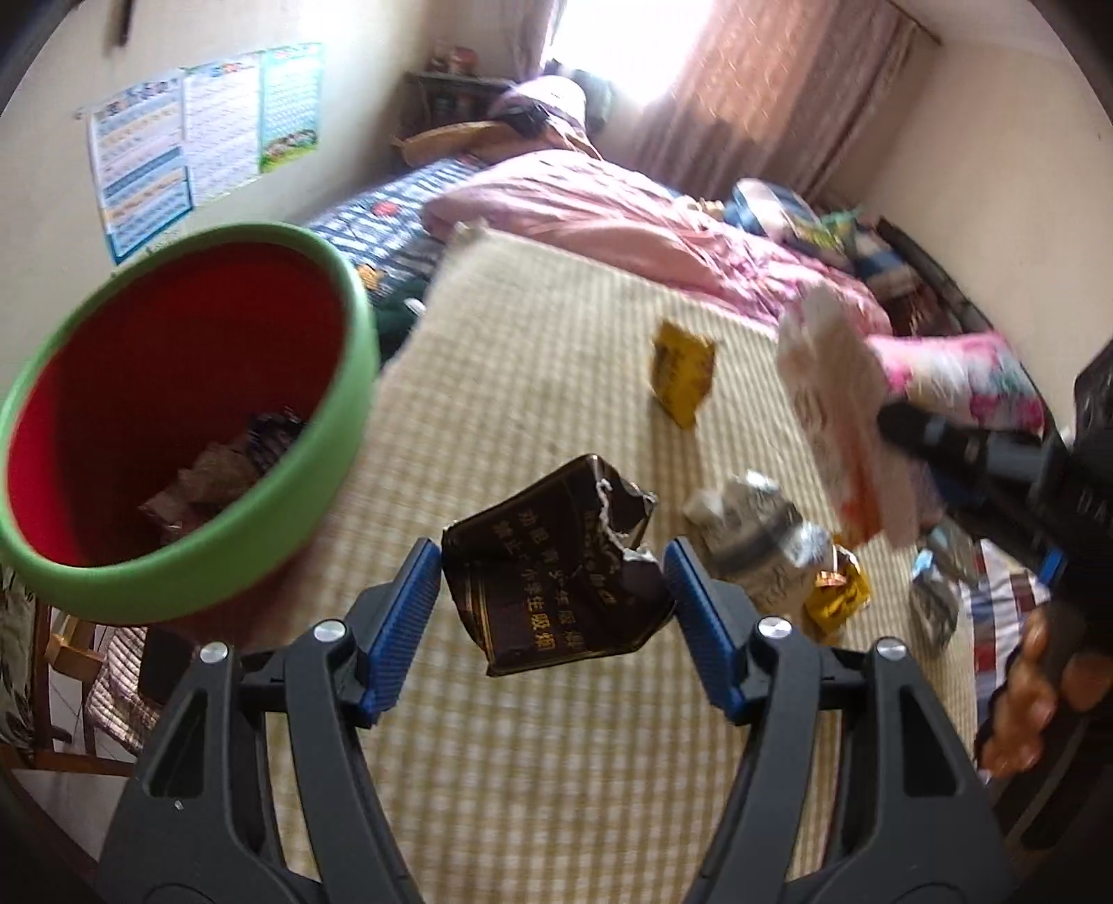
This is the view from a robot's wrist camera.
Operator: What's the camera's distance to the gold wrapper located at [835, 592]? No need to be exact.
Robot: I'd say 8 in.
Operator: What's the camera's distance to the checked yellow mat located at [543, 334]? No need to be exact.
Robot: I'd say 11 in.
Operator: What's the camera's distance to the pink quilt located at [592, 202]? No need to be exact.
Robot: I'd say 38 in.
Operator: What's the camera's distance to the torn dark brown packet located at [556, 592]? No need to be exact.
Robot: I'd say 4 in.
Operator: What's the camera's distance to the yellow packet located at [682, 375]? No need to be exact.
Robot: I'd say 10 in.
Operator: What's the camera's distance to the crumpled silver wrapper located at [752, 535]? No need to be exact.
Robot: I'd say 7 in.
